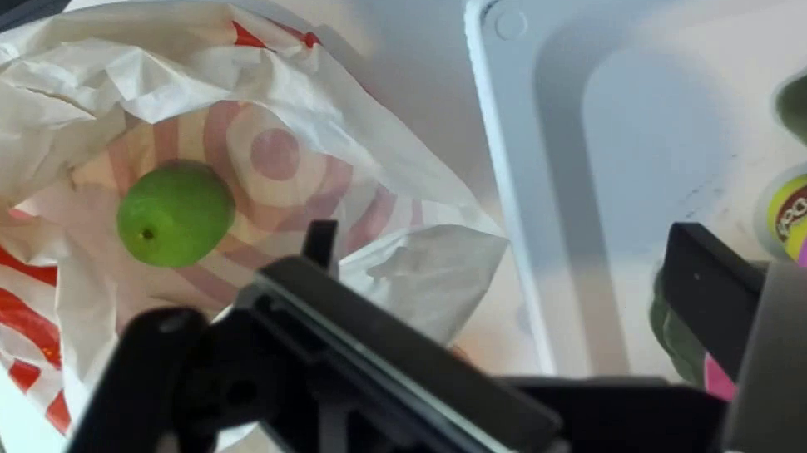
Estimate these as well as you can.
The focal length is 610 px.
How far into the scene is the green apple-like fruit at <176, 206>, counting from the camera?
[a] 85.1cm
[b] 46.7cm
[b] 46.7cm
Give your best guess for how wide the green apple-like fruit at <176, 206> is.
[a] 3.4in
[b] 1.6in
[a] 3.4in
